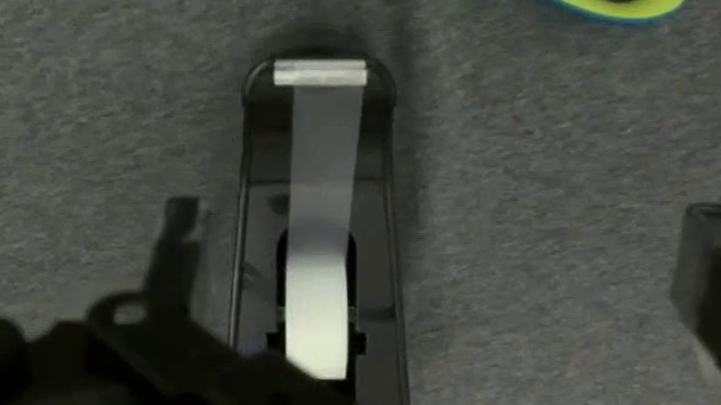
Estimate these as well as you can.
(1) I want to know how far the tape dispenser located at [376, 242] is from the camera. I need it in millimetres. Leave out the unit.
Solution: 278
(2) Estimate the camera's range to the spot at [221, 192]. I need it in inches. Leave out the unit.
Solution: 13
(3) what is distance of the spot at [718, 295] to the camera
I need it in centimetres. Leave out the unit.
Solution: 15
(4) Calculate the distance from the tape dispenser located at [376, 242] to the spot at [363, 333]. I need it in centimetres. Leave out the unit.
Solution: 3
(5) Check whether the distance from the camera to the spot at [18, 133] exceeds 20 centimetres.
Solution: Yes
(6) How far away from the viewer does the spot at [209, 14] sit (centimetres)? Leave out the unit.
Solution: 29
